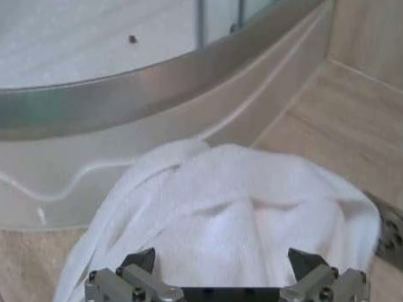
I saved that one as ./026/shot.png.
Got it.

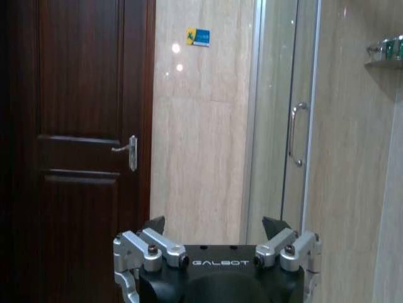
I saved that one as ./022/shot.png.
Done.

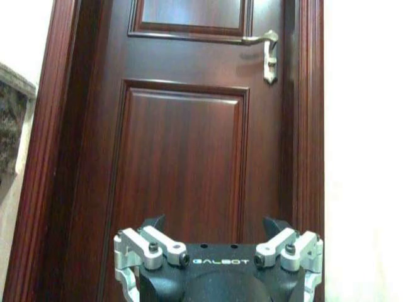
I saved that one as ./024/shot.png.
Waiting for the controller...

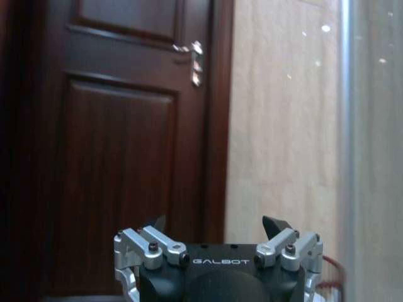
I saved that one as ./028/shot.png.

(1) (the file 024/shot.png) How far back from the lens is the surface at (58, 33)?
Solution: 64.0 cm.
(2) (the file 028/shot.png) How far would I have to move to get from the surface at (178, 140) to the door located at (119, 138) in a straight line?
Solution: 22.8 cm.
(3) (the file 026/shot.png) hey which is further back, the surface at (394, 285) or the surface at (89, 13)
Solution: The surface at (89, 13).
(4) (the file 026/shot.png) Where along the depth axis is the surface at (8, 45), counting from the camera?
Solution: 71.7 cm.
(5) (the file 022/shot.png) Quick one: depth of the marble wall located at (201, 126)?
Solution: 112.0 cm.
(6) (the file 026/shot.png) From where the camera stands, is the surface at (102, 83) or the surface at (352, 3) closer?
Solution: The surface at (102, 83).
